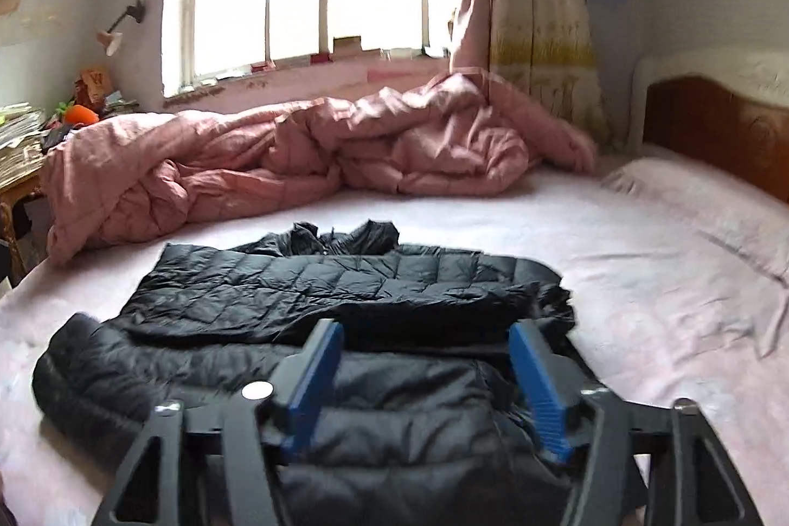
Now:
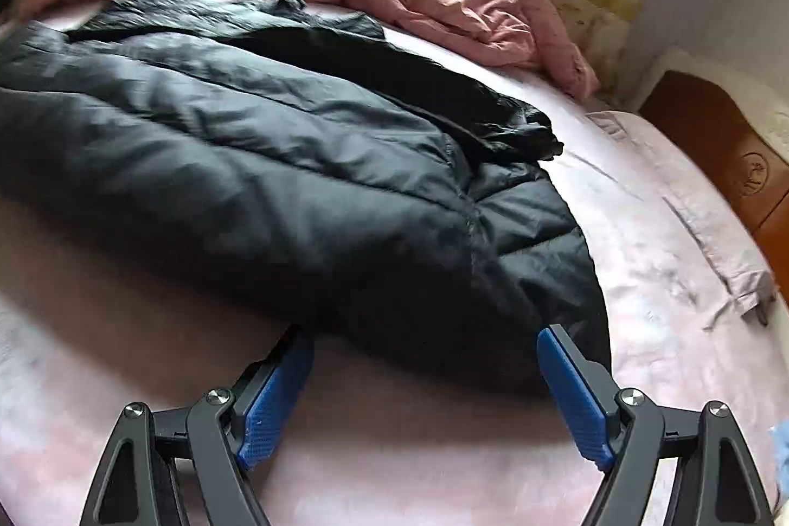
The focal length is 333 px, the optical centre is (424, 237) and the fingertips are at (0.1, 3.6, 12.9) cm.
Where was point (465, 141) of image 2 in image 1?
[495, 358]
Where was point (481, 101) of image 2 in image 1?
[499, 310]
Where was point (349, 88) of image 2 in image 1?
[396, 365]
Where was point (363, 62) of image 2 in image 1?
[400, 324]
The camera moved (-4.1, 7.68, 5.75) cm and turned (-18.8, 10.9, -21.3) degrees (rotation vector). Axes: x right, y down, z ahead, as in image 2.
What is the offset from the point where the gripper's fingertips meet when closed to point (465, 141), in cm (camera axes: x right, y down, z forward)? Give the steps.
In image 1: (495, 358)
Lens distortion: too large to triangulate
Depth by eye ≈ 19.4 cm
Right of the camera ≈ 2.5 cm
Down from the camera ≈ -5.8 cm
Offset = (right, down, depth) - fingertips = (2.5, -5.8, 19.4) - (0.1, 3.6, 12.9) = (2.4, -9.4, 6.5) cm
Would the fingertips close on that exact spot? no
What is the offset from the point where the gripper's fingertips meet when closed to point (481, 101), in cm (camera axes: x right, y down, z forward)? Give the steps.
In image 1: (499, 310)
Lens distortion: too large to triangulate
Depth by eye ≈ 21.4 cm
Right of the camera ≈ 3.9 cm
Down from the camera ≈ -9.4 cm
Offset = (right, down, depth) - fingertips = (3.9, -9.4, 21.4) - (0.1, 3.6, 12.9) = (3.8, -13.0, 8.5) cm
Would the fingertips close on that exact spot? no
